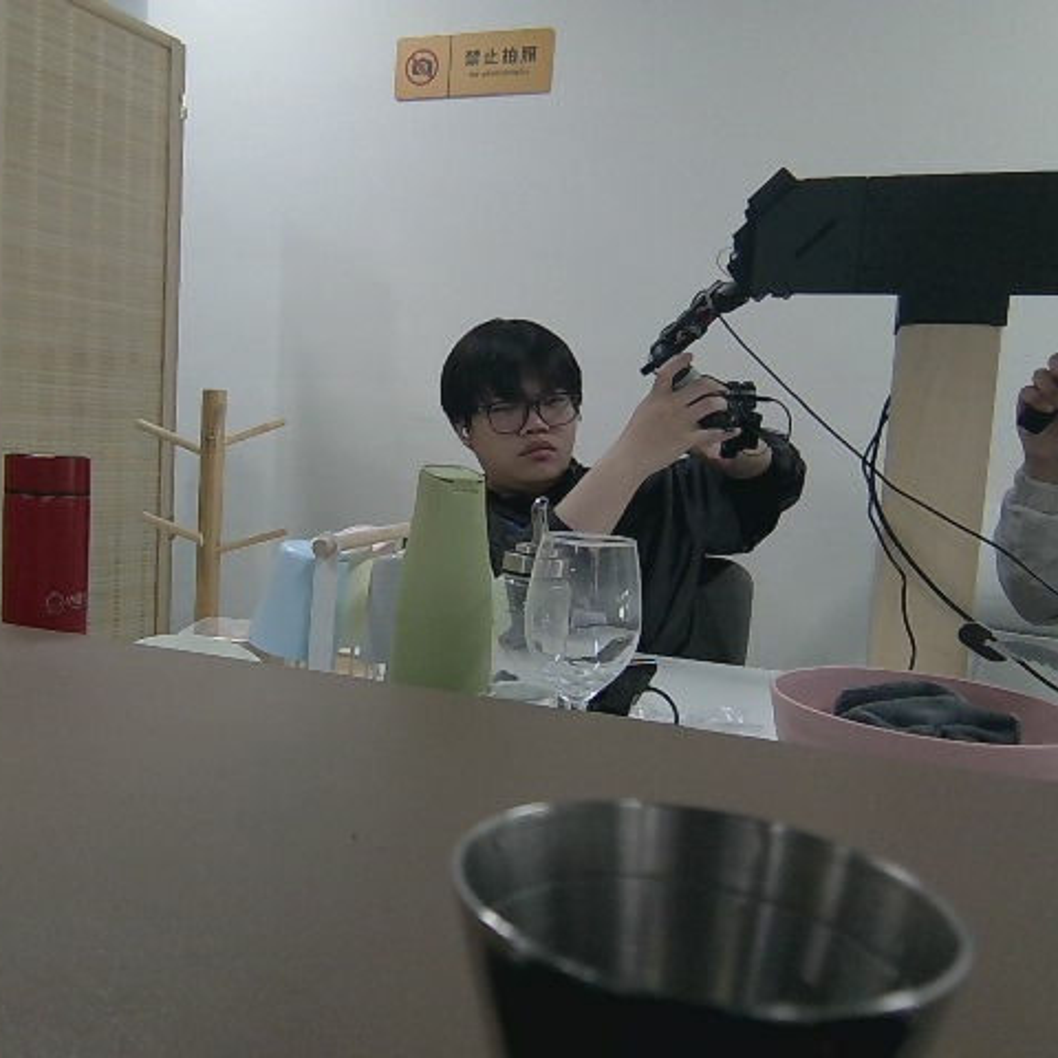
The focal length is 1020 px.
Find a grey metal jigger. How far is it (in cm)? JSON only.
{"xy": [638, 926], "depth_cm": 11.7}
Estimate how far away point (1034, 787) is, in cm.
49.7
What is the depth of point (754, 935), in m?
0.114
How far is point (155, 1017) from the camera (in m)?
0.271
